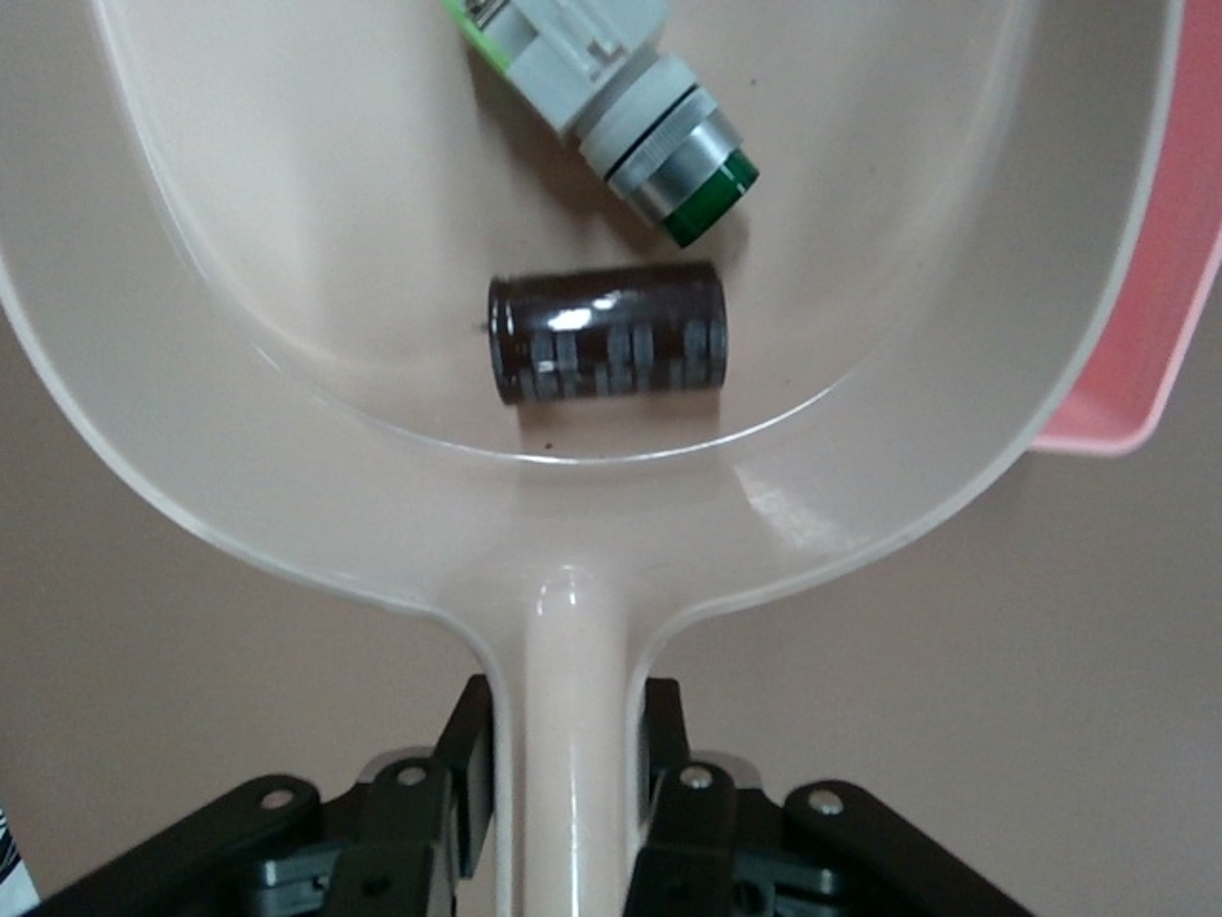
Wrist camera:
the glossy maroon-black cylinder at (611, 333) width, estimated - 0.030m.
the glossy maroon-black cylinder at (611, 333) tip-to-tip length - 0.053m.
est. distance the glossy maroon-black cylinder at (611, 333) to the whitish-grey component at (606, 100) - 0.049m.
